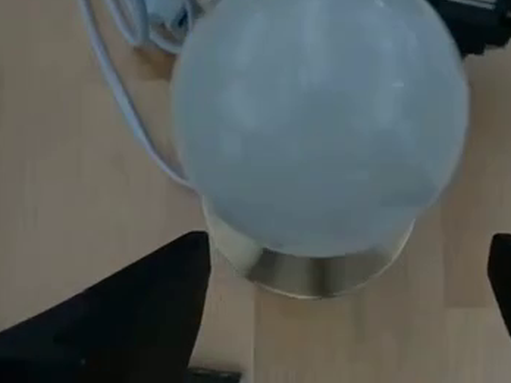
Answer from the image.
<question>how far is the lightbulb seen at column 320, row 100 off the gripper centerline, left or right, in millimeters? Format: JSON Positive means right.</question>
<answer>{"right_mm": -7}</answer>
<question>What up/down adjustment of the end effector, in its own frame, centers it on the lightbulb seen at column 320, row 100, in millimeters? Format: JSON Count up as positive.</question>
<answer>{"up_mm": 37}</answer>
